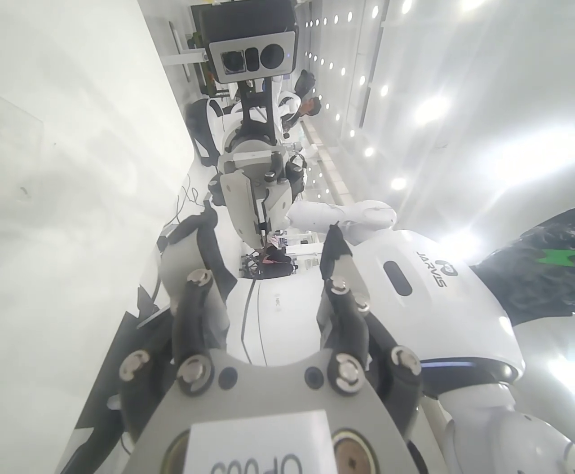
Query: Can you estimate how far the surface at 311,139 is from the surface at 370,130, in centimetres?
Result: 179.4 centimetres
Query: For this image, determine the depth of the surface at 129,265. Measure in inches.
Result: 14.3 inches
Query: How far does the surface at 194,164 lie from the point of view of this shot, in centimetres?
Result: 227.7 centimetres
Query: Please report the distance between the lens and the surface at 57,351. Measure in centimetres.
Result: 23.8 centimetres
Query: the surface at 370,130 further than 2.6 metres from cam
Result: yep
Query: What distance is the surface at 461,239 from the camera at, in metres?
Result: 3.105 metres
